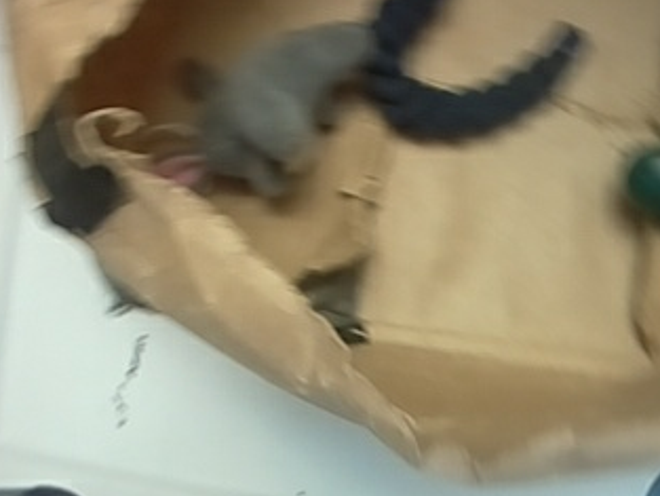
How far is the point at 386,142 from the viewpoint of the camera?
263 mm

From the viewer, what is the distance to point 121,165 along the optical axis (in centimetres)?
13.7

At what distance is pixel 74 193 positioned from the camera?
0.498 feet

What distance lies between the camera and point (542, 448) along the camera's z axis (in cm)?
11.8

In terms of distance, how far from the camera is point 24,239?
0.280 metres

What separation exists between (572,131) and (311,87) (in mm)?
101

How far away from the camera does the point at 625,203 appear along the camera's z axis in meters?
0.253

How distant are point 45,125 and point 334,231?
0.391 ft

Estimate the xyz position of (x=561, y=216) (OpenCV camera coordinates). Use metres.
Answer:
(0.085, -0.012, 0.255)

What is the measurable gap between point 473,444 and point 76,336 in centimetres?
19.7

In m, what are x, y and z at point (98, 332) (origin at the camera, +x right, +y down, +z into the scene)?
(-0.091, 0.033, 0.271)

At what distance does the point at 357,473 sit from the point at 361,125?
0.129 m

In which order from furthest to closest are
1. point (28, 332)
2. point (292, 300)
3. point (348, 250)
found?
1. point (28, 332)
2. point (348, 250)
3. point (292, 300)

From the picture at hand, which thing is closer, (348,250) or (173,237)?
(173,237)

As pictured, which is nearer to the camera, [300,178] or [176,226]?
[176,226]

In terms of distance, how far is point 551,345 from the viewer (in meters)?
0.249

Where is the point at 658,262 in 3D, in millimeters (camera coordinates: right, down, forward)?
(116, 5, 242)

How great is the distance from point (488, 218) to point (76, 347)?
166mm

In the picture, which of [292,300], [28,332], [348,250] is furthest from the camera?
[28,332]

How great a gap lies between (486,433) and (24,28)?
0.444ft

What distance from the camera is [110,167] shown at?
0.456 feet

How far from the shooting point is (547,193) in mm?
257
